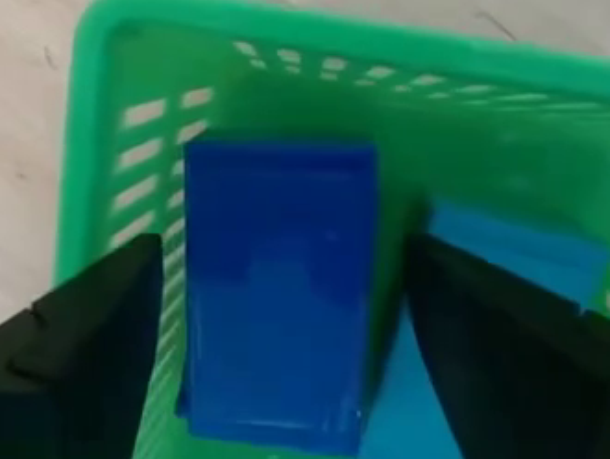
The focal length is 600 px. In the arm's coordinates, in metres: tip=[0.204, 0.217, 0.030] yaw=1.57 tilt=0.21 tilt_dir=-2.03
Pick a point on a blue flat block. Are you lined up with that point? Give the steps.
Blue flat block: pixel (276, 280)
Spot straight below the gripper: (281, 255)
Offset right in the image ≈ -0.001 m
Offset up in the image ≈ -0.004 m
Image right, in the arm's axes = (cos(yaw), sin(yaw)) = (cos(1.57), sin(1.57)) = (0.001, 1.000)
Image up, in the arm's axes = (-sin(yaw), cos(yaw)) = (-1.000, 0.001)
Move = offset right × image right + offset up × image up = -0.001 × (0.001, 1.000) + (-0.004) × (-1.000, 0.001) = (0.004, -0.001) m
Target = tip + move = (0.204, 0.217) + (0.004, -0.001) = (0.208, 0.216) m
Distance to move = √(0.004² + (-0.001)²) = 0.004 m
Lined up (within 0.02 m)? 0.004 < 0.02, so yes
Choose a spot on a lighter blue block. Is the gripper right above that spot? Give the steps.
Lighter blue block: pixel (525, 260)
Spot straight below the gripper: (281, 255)
Offset right in the image ≈ 0.047 m
Offset up in the image ≈ -0.004 m
Image right, in the arm's axes = (cos(yaw), sin(yaw)) = (cos(1.57), sin(1.57)) = (0.001, 1.000)
Image up, in the arm's axes = (-sin(yaw), cos(yaw)) = (-1.000, 0.001)
Move = offset right × image right + offset up × image up = 0.047 × (0.001, 1.000) + (-0.004) × (-1.000, 0.001) = (0.004, 0.047) m
Target = tip + move = (0.204, 0.217) + (0.004, 0.047) = (0.208, 0.264) m
Distance to move = √(0.004² + 0.047²) = 0.047 m
Lined up (within 0.02 m)? 0.047 ≥ 0.02, so no
